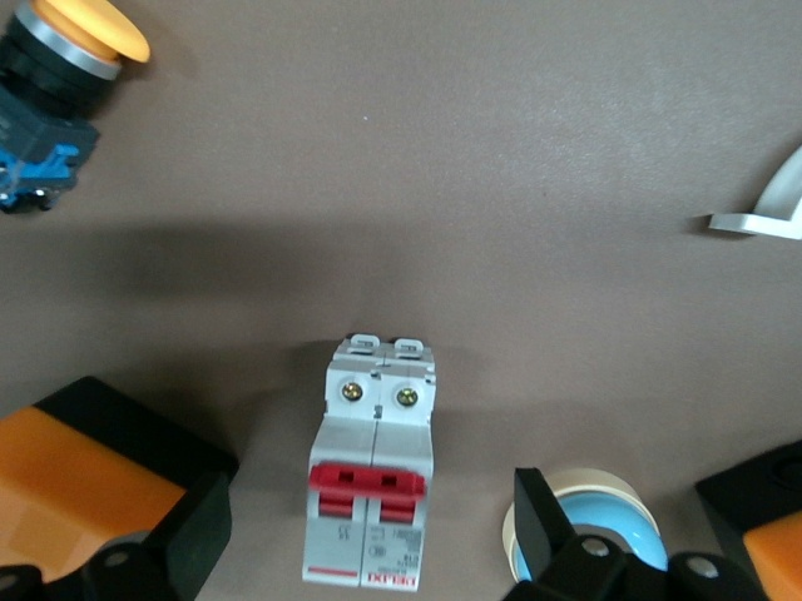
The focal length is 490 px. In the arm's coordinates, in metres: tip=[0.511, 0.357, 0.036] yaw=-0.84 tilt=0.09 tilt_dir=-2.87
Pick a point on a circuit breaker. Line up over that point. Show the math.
Circuit breaker: at (372, 488)
Spot straight below the gripper: (372, 478)
Gap right in the picture ≈ 0.003 m
Gap up in the picture ≈ 0.017 m (measured in the arm's xy plane; from this camera angle, the point appears below the landing spot)
Picture right, in the arm's axes = (cos(yaw), sin(yaw)) = (cos(-0.84), sin(-0.84)) = (0.667, -0.745)
Picture up, in the arm's axes = (-sin(yaw), cos(yaw)) = (0.745, 0.667)
Move = gap right · picture right + gap up · picture up = 0.003 · (0.667, -0.745) + 0.017 · (0.745, 0.667) = (0.015, 0.009) m
Goal = tip + move = (0.511, 0.357) + (0.015, 0.009) = (0.526, 0.366) m
Distance to move = √(0.015² + 0.009²) = 0.017 m
Lined up to begin with (within 0.02 m)? 0.017 < 0.02, so yes
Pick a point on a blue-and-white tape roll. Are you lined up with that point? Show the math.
Blue-and-white tape roll: at (590, 508)
Spot straight below the gripper: (372, 478)
Gap right in the picture ≈ 0.082 m
Gap up in the picture ≈ -0.024 m
Picture right, in the arm's axes = (cos(yaw), sin(yaw)) = (cos(-0.84), sin(-0.84)) = (0.667, -0.745)
Picture up, in the arm's axes = (-sin(yaw), cos(yaw)) = (0.745, 0.667)
Move = gap right · picture right + gap up · picture up = 0.082 · (0.667, -0.745) + (-0.024) · (0.745, 0.667) = (0.037, -0.077) m
Goal = tip + move = (0.511, 0.357) + (0.037, -0.077) = (0.548, 0.280) m
Distance to move = √(0.037² + (-0.077)²) = 0.085 m
Lined up (within 0.02 m)? 0.085 ≥ 0.02, so no
